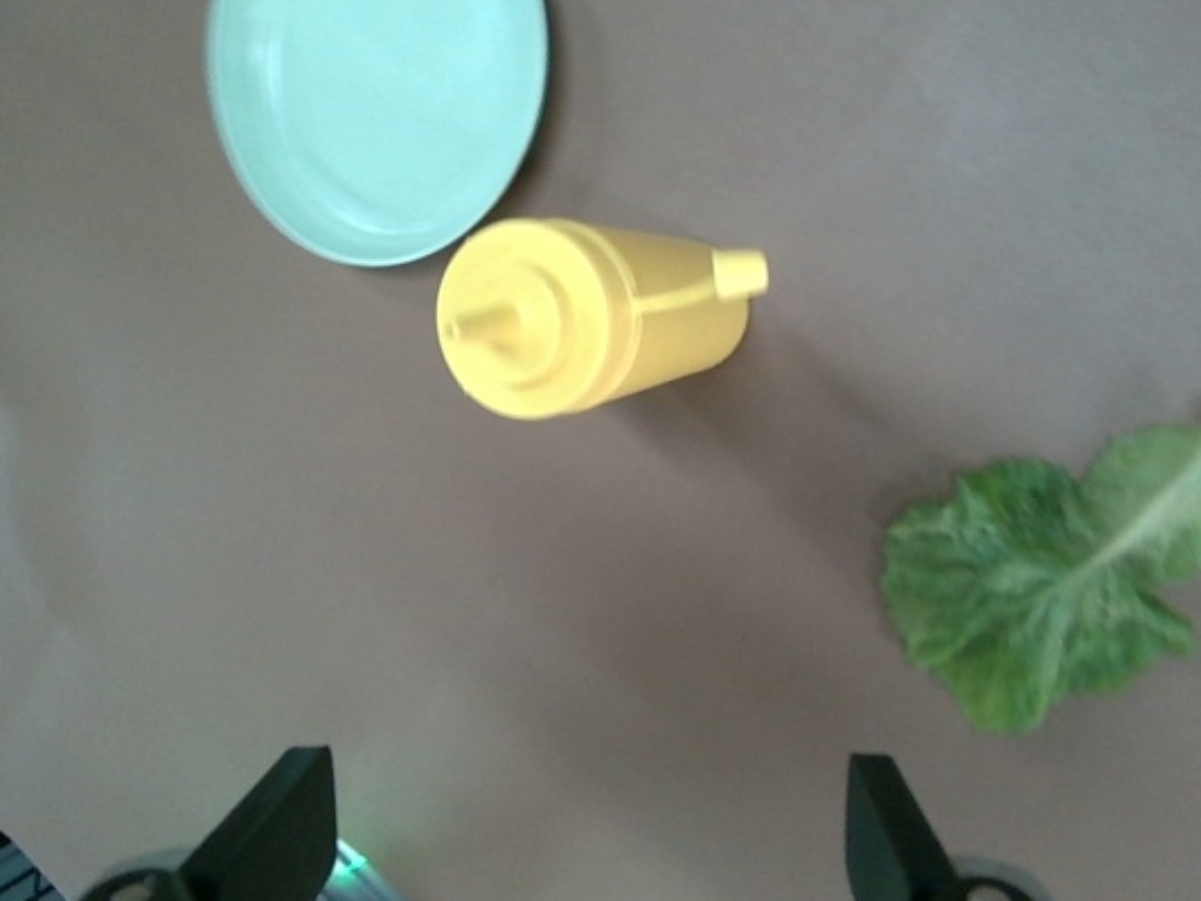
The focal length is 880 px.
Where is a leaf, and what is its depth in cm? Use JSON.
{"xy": [1069, 566], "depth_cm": 36.7}
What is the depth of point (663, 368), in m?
0.324
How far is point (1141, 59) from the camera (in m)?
0.337
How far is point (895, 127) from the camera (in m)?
0.373
